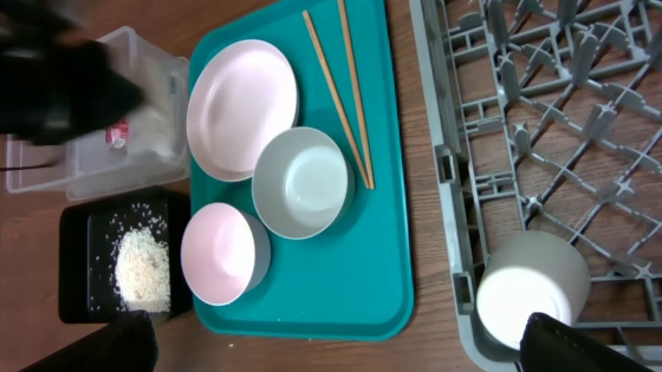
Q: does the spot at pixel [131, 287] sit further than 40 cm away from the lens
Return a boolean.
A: True
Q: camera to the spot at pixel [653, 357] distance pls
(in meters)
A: Around 0.232 m
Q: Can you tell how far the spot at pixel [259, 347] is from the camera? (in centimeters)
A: Around 47.0 cm
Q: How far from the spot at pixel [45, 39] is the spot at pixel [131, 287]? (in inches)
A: Around 16.1 in
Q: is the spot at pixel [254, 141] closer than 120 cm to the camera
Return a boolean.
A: True
